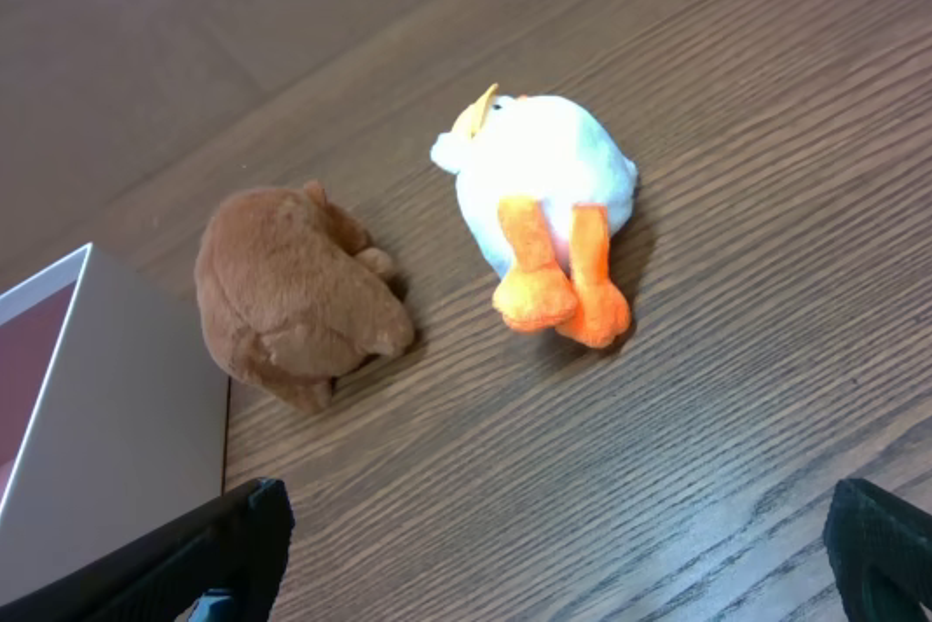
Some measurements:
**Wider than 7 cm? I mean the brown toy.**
yes

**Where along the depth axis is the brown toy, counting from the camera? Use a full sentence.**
The camera depth at the brown toy is 24.2 cm.

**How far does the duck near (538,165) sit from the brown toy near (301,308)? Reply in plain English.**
Straight-line distance, the brown toy near (301,308) to the duck near (538,165): 11.8 cm.

